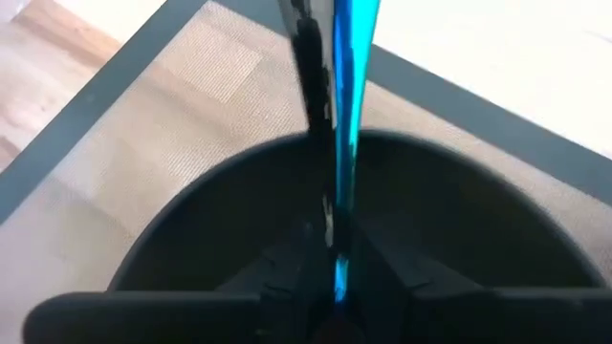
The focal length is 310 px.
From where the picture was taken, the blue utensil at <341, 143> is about 96 mm away.
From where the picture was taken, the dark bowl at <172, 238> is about 102 mm away.
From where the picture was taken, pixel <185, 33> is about 210 mm away.
